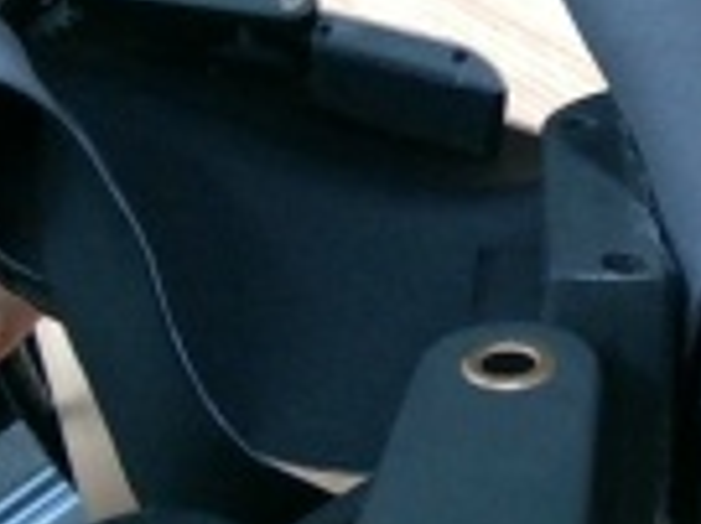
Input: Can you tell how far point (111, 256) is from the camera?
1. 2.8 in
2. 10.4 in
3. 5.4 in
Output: 3
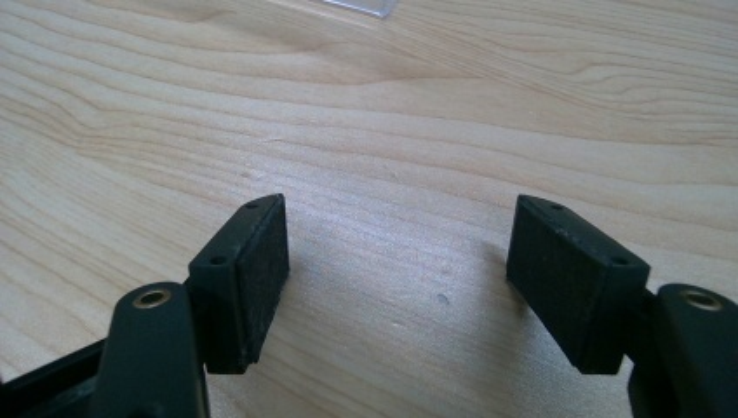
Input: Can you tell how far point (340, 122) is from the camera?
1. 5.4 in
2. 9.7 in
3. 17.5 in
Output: 1
